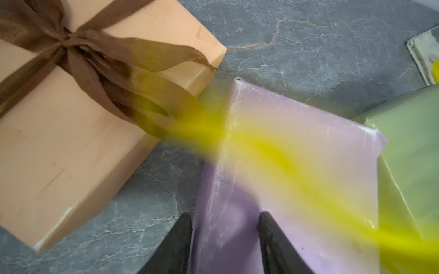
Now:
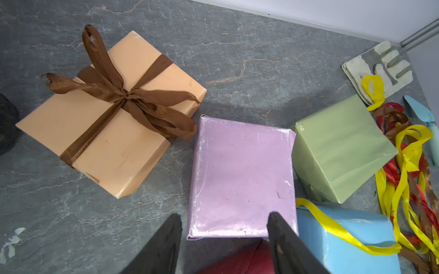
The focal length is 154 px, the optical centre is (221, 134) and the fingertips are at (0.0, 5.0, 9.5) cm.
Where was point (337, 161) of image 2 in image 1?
[425, 186]
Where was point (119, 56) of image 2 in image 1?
out of view
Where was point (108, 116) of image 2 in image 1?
[26, 78]
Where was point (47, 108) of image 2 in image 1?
out of view
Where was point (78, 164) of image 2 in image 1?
out of view
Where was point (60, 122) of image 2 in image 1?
out of view
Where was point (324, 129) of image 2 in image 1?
[407, 131]
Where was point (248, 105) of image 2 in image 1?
[281, 86]
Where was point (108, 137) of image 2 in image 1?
[24, 125]
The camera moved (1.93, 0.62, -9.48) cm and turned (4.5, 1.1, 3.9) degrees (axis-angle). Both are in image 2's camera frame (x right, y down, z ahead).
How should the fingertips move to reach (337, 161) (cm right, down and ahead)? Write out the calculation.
In image 1: (425, 186)
Lens distortion: small
Corrected for the turn = (425, 186) rotated by (-4.5, -1.1, -3.9) degrees = (426, 184)
Shift in x = 426 - 337 = 89 px
Pixels from centre = 426 - 221 = 205 px
Depth = (focal length * move right - pixels from centre * move ahead) / shift = (154 * 1.93 - 205 * (-9.48)) / 89 = (297.22 - (-1943.4)) / 89 = 2240.62 / 89 = 25.2 cm
Right of the camera: about 19.0 cm
Down from the camera: about 4.0 cm
Offset = (right, down, depth) - fingertips = (19.0, 4.0, 25.2) - (0.0, 5.0, 9.5) = (19.0, -1.0, 15.7) cm
Is that point where the fingertips would close? no
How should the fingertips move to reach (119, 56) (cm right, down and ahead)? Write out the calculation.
In image 1: out of view, so can't triangulate
Depth by eye: about 20.3 cm
Right of the camera: about -13.4 cm
Down from the camera: about -9.7 cm
Offset = (right, down, depth) - fingertips = (-13.4, -9.7, 20.3) - (0.0, 5.0, 9.5) = (-13.4, -14.7, 10.8) cm
Is that point where the fingertips would close? no
